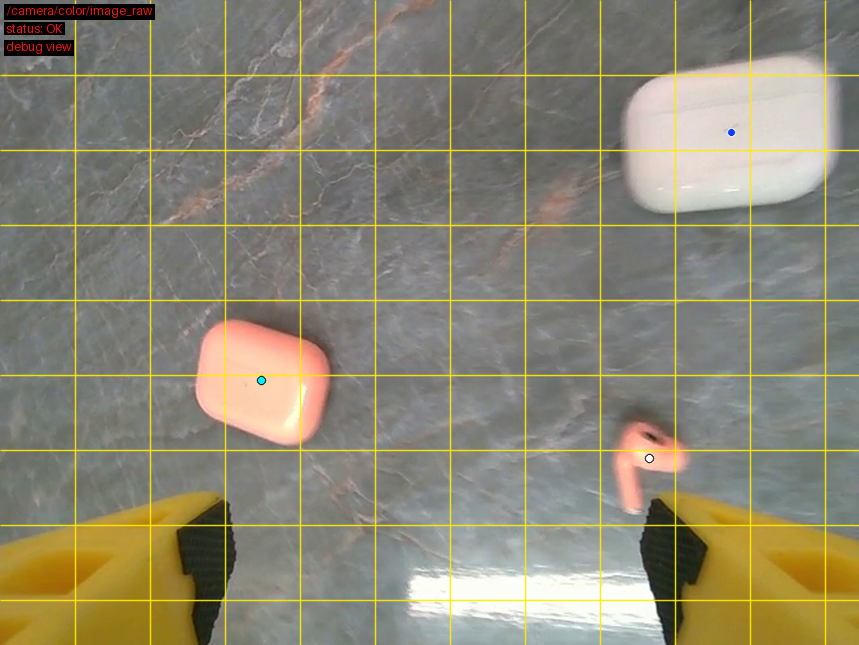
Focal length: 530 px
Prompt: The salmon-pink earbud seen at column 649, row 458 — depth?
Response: Close to 177 mm.

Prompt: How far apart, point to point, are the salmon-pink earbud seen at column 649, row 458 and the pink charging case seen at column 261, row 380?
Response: About 150 mm, straight-line.

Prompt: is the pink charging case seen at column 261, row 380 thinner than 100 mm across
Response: Yes

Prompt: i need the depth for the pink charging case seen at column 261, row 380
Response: Roughly 214 mm.

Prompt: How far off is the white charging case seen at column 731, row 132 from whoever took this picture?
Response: 159 mm from the camera.

